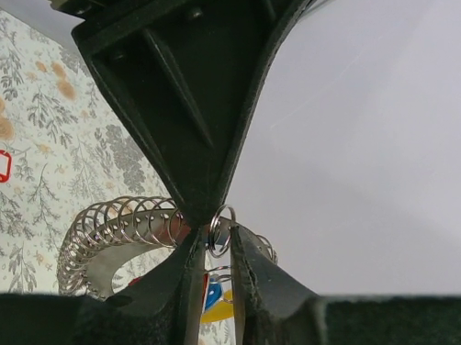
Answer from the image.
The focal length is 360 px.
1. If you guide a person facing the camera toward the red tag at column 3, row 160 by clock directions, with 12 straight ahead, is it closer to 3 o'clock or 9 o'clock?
3 o'clock
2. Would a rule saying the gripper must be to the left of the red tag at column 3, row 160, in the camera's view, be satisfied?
no
